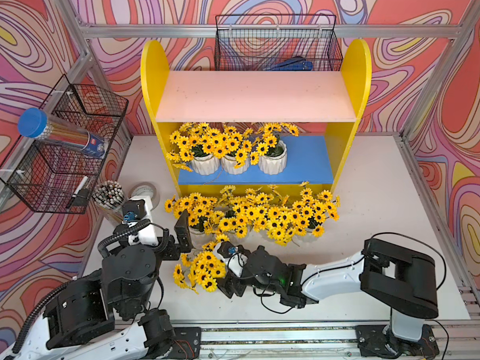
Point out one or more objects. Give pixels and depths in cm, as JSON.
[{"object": "clear tube with blue cap", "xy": [96, 144], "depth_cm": 76.7}]
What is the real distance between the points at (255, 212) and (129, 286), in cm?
45.0
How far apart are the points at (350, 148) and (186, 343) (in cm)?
66.0
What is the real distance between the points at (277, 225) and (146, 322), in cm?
39.3
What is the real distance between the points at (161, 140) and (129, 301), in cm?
41.8
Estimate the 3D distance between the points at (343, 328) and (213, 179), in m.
0.557
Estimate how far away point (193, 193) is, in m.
0.843
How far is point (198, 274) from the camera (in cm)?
71.7
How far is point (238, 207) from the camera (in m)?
0.826
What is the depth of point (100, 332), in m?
0.421
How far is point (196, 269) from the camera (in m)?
0.722
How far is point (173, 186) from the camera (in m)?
0.917
